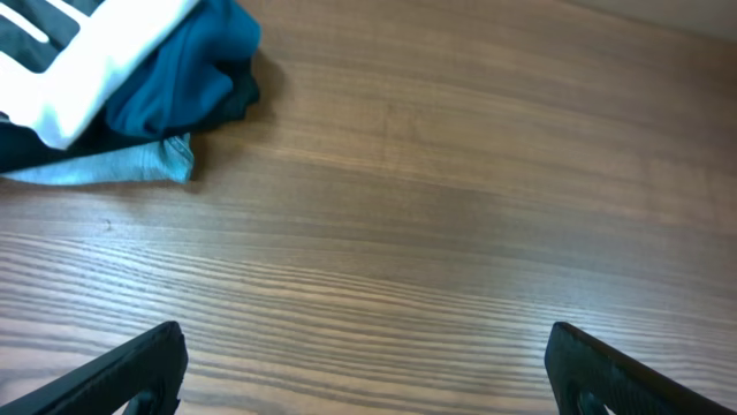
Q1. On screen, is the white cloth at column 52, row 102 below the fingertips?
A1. no

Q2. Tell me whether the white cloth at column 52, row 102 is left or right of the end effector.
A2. left

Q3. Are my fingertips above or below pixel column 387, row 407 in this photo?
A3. above

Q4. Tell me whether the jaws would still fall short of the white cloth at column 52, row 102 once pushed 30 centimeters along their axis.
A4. no

